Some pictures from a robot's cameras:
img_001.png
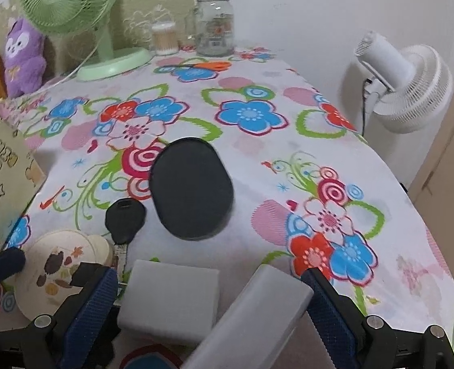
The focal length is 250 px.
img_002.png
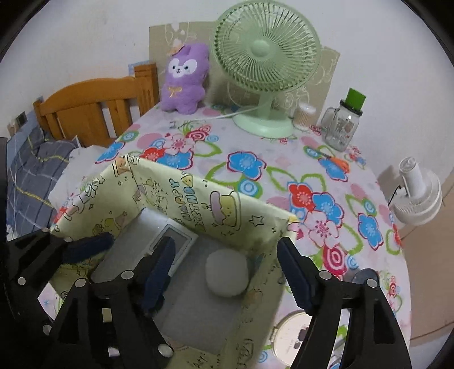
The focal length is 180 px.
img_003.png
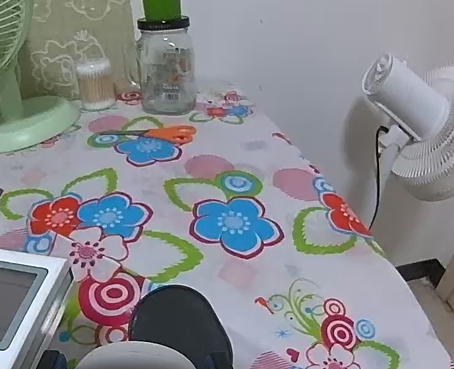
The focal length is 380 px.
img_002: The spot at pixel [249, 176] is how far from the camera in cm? 30.7 centimetres
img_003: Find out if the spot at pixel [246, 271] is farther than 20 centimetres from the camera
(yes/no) yes
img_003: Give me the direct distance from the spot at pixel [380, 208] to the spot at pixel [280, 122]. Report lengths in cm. 44.7 centimetres
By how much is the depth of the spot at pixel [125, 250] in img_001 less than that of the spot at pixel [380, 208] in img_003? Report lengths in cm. 86.9 centimetres
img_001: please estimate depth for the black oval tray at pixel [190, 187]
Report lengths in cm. 16.0 centimetres
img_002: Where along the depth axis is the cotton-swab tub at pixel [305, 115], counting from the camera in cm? 42.8 centimetres
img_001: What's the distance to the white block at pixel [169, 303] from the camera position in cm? 10.4 centimetres
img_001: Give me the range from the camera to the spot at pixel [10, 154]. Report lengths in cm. 15.0 centimetres
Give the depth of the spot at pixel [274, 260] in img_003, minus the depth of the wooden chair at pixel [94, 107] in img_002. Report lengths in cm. -22.5 centimetres
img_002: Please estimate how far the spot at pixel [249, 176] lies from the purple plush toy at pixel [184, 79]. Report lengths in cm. 32.4 centimetres
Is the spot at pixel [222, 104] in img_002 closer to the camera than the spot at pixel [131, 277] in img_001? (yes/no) no
